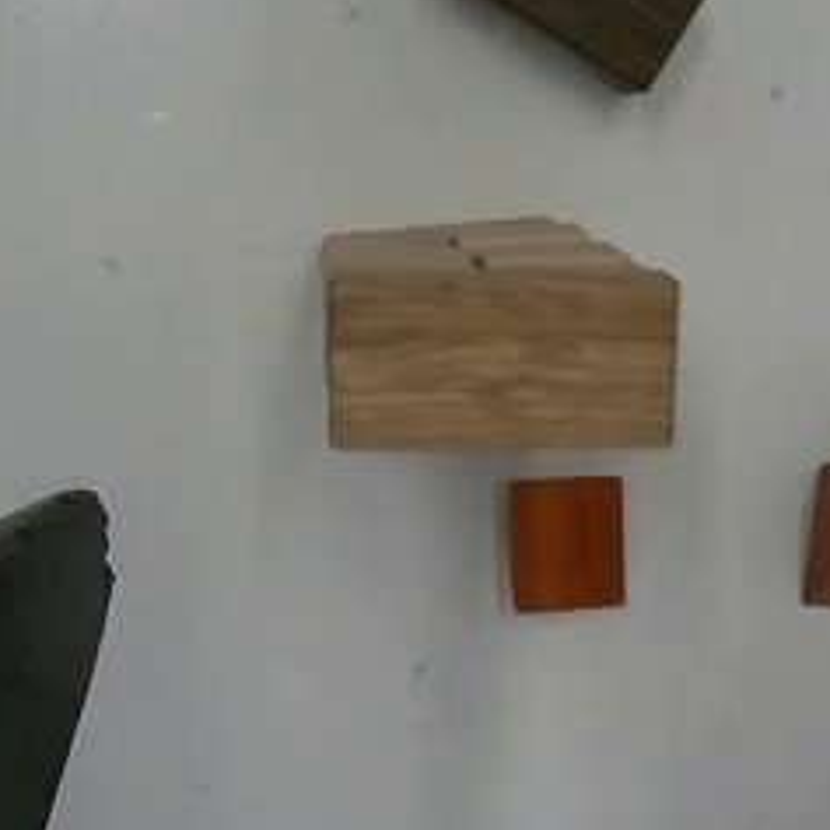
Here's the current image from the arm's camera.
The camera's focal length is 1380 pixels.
[request] Looking through the camera, how would the reddish-brown block seen at (x=569, y=523) have to move, left/right, up/down and forward/back, to end up at the brown cuboid seen at (x=513, y=330)? I need it in millimetres. Roughly is fine. Count right and up and forward as positive. Answer in JSON.
[reply] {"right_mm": -12, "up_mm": 48, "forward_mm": -128}
[request] Please say whether the reddish-brown block seen at (x=569, y=523) is narrow enough for gripper fingers that open to 40 millimetres. Answer in JSON.
[reply] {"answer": true}
